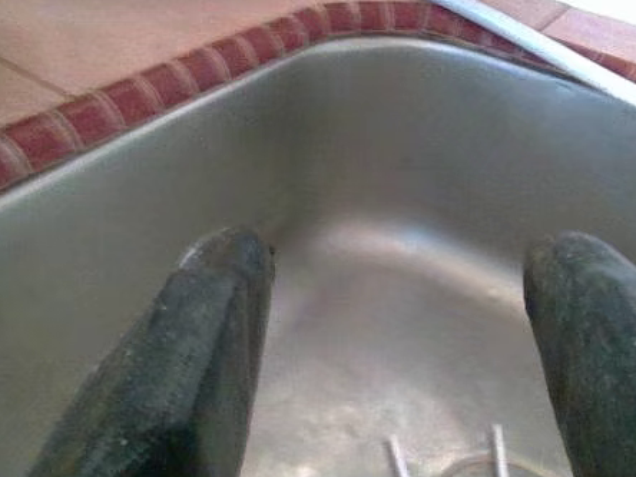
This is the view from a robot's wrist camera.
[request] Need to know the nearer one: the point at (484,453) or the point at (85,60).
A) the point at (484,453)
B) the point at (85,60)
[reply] B
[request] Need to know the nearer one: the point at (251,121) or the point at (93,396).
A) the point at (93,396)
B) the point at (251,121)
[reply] A
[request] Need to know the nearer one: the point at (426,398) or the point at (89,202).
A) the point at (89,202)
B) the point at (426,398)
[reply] A
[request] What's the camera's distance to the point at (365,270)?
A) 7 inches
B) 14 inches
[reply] B
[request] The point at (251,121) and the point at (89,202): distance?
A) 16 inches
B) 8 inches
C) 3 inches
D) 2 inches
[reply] C
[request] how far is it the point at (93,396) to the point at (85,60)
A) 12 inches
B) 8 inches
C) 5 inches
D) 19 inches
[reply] B
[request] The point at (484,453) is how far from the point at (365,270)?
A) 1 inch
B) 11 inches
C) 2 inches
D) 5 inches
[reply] D
